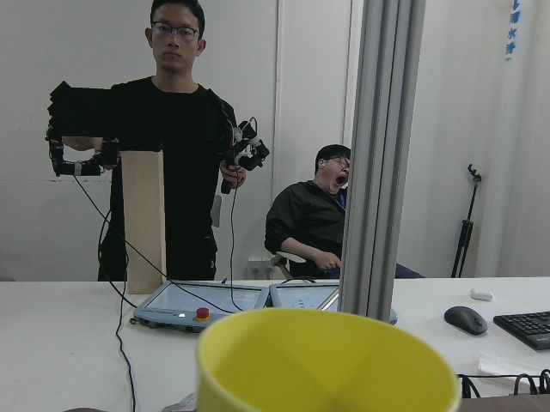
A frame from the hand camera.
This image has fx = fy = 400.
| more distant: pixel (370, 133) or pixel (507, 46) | Pixel (507, 46). |
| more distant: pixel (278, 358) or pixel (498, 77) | Pixel (498, 77). |
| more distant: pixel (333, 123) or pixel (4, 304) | Pixel (333, 123). |
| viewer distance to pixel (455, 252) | 9.2 ft. |
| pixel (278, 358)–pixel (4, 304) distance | 3.7 ft. |
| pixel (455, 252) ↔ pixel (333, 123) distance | 4.2 ft. |
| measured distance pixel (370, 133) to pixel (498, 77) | 8.6 ft. |
